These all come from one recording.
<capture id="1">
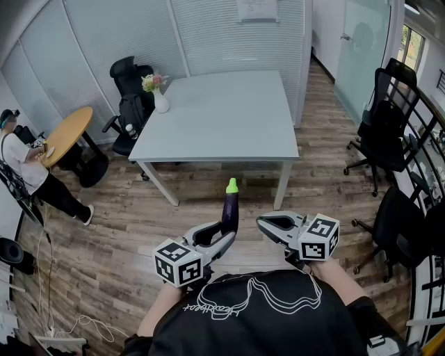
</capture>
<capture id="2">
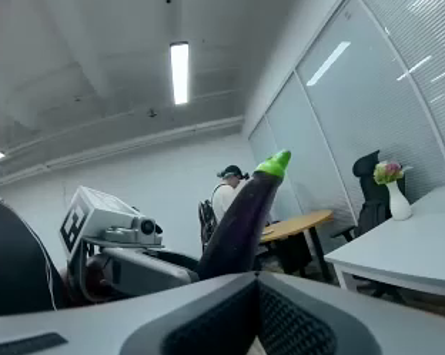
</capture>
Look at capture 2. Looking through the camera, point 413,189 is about 4.1 ft away.
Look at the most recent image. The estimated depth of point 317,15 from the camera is 5.6 ft.
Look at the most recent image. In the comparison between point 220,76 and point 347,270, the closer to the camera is point 347,270.
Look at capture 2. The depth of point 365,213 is 4.9 ft.
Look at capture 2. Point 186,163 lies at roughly 14.7 ft from the camera.
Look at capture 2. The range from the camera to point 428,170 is 3.6 ft.
